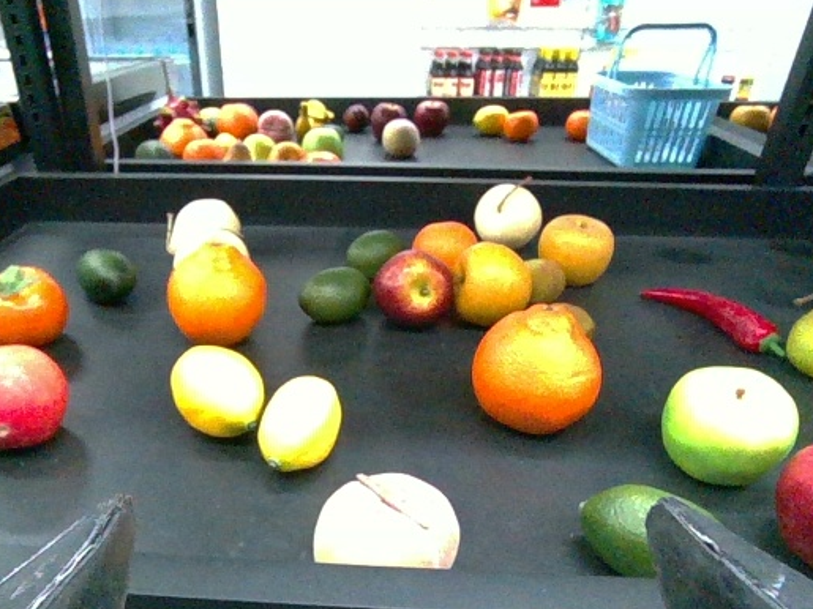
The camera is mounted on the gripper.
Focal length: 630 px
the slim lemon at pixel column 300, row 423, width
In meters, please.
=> 0.060 m
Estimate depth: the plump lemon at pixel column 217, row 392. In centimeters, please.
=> 48.2 cm
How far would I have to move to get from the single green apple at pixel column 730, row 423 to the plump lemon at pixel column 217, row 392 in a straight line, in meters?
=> 0.362 m
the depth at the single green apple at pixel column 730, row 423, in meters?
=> 0.421 m
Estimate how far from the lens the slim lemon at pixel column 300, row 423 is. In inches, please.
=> 17.9 in
